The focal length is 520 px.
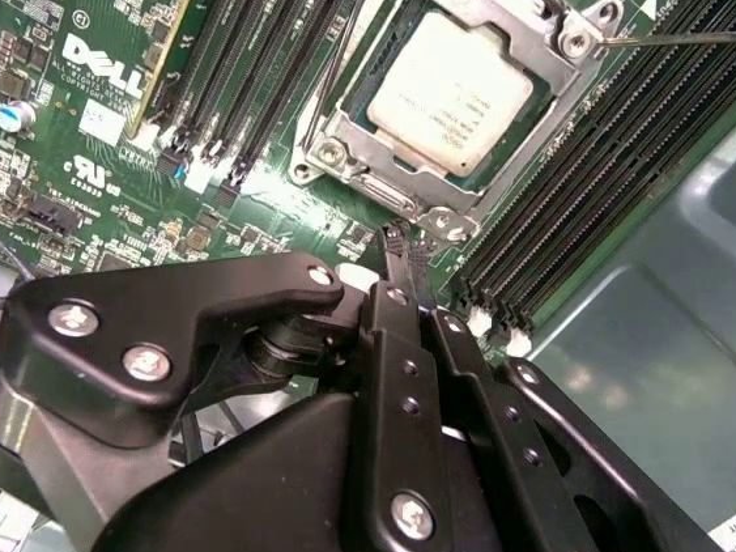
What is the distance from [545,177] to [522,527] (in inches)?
5.49

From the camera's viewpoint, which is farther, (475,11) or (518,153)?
(518,153)

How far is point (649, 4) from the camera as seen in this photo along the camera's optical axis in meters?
0.16

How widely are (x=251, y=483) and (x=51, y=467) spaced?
2.6 cm

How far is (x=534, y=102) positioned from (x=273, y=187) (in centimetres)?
9.3

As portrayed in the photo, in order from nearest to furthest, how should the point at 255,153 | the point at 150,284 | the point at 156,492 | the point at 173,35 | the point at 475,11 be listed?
the point at 156,492, the point at 150,284, the point at 173,35, the point at 475,11, the point at 255,153

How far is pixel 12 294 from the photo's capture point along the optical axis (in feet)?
0.23

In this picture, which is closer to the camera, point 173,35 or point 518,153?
point 173,35

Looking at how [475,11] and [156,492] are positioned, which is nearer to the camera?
[156,492]

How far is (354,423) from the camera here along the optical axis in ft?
0.27

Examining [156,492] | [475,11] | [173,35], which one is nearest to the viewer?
[156,492]

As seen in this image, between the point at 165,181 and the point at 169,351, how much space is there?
5.00 inches

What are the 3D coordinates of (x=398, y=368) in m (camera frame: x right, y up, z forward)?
(0.005, -0.017, 0.093)

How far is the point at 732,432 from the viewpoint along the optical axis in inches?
5.36

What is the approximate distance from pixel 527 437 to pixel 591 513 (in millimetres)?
28

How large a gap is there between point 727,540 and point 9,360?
0.16m

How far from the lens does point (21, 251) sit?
196 mm

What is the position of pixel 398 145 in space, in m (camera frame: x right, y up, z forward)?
(0.010, 0.043, 0.175)

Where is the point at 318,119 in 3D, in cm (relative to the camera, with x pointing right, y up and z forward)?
(-1.7, 5.2, 17.3)

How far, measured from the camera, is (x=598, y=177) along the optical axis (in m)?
0.19

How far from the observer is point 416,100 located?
0.17 meters

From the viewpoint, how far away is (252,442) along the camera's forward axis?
0.234ft

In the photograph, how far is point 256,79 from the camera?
0.544ft
